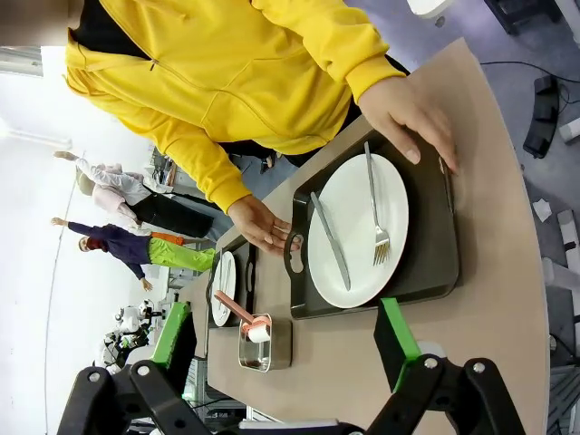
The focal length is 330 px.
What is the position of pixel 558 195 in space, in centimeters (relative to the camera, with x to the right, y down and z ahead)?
(93.7, -9.8, 88.0)

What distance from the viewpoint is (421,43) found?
161.7 centimetres

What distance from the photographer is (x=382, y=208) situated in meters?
0.497

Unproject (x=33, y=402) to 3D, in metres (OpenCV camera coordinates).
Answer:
(-3.595, 2.504, 3.057)

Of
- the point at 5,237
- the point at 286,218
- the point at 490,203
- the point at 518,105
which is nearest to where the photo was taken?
the point at 490,203

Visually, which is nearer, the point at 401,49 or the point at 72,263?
the point at 401,49

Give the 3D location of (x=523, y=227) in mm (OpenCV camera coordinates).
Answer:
(250, 5, 294)

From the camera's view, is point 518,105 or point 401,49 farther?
point 401,49

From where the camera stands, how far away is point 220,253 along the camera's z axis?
116.9 cm

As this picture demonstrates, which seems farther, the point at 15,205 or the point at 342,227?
the point at 15,205

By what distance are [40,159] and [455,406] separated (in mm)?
5655

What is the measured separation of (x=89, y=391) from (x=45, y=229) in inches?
202.12

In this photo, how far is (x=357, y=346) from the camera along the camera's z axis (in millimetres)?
492

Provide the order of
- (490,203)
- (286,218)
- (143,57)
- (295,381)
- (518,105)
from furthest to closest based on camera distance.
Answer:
1. (518,105)
2. (286,218)
3. (295,381)
4. (143,57)
5. (490,203)

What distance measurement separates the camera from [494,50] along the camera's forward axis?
115.4 cm

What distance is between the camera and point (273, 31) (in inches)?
20.62

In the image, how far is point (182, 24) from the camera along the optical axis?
0.467 m

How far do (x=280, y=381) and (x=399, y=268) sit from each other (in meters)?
0.402

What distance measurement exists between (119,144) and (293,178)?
186.21 inches

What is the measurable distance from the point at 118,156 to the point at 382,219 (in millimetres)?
5153

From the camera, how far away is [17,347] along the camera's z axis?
3.192 m

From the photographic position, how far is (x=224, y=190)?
681mm

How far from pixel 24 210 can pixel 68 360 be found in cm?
224.6
